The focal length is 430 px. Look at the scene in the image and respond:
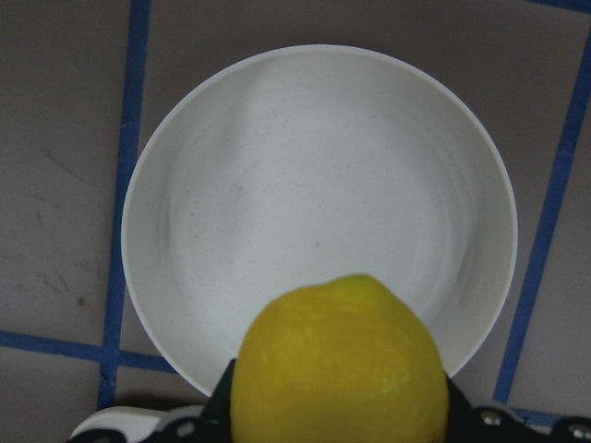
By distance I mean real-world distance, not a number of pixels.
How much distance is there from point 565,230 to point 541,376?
91mm

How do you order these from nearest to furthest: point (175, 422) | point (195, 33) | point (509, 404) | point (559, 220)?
point (175, 422) < point (195, 33) < point (559, 220) < point (509, 404)

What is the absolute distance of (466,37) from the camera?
22.0cm

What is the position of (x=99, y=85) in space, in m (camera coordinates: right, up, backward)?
(-0.103, 0.071, -0.222)

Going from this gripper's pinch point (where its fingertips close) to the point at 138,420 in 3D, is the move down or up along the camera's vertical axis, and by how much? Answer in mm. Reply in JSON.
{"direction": "down", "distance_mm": 58}

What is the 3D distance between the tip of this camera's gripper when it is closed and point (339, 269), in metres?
0.088

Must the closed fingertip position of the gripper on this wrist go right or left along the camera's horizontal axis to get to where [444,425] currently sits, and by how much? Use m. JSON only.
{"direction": "right", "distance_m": 0.025}

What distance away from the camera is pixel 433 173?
22.8cm

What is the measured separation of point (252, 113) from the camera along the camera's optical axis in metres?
0.220

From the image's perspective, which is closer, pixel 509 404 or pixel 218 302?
pixel 218 302

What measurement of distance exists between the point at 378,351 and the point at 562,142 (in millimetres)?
190

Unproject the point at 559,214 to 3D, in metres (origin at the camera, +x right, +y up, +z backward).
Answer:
(0.146, 0.004, -0.239)

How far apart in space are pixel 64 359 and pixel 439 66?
26.8 centimetres

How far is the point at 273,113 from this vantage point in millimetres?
222

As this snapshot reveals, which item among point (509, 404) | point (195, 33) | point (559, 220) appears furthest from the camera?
point (509, 404)

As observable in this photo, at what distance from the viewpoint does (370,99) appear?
0.715ft

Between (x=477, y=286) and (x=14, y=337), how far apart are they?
26.5cm

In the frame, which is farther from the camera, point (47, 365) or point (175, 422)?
point (47, 365)

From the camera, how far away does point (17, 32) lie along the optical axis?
21.6 centimetres

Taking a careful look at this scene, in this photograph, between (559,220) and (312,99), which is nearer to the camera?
(312,99)

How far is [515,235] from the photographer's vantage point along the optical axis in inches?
8.53

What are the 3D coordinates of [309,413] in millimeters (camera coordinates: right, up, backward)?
(3, -46, -104)

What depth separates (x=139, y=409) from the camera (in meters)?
0.253

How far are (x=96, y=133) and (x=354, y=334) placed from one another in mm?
185

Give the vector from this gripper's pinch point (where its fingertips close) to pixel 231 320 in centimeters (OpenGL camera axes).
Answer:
(-4.9, 0.1, -8.4)

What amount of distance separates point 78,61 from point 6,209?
0.091 m

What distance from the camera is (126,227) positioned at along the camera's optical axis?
8.29 inches
